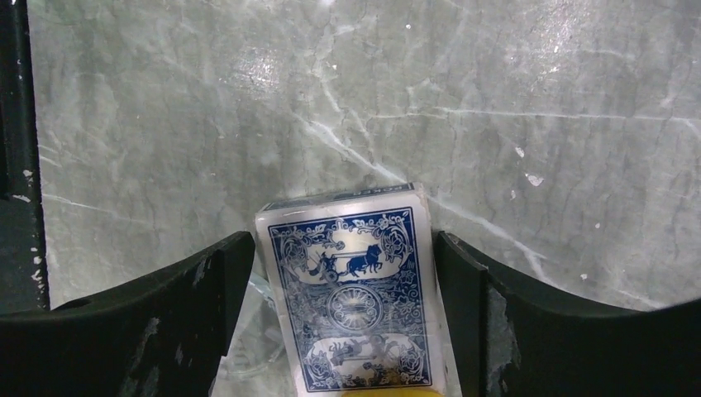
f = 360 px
camera to the spot at pixel x=284, y=173 distance pls
Report lengths in centimetres. Use a full sentence. Answer: As far as I can tell, the spot at pixel x=284, y=173 is 15.0 cm from the camera.
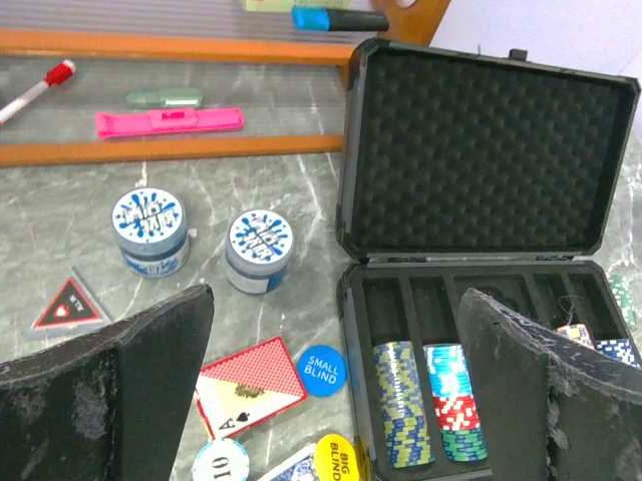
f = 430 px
camera to the spot at pixel x=526, y=41 distance pls
Report lengths in centimetres. Use a full sentence. Answer: As far as I can tell, the spot at pixel x=526, y=41 is 70.6 cm from the camera.
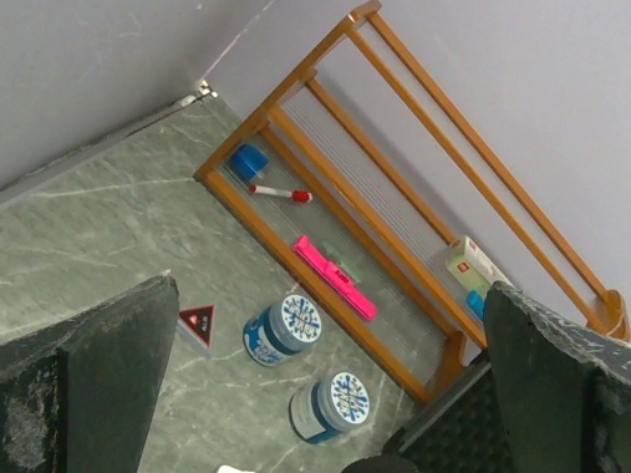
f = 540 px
camera to the spot at pixel x=269, y=102 distance pls
Report lengths in centimetres. Use a full sentence. Answer: As far as I can tell, the spot at pixel x=269, y=102 is 61.5 cm from the camera.
